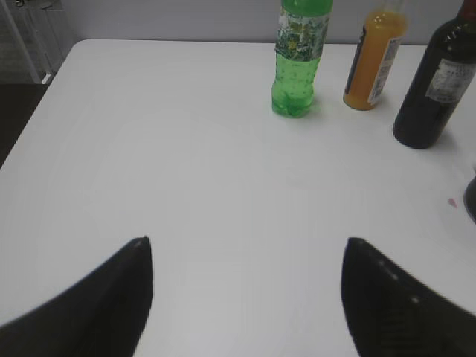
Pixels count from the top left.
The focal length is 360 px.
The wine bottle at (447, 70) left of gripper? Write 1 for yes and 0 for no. 0
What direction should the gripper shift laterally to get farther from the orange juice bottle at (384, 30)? left
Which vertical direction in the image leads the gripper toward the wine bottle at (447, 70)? up
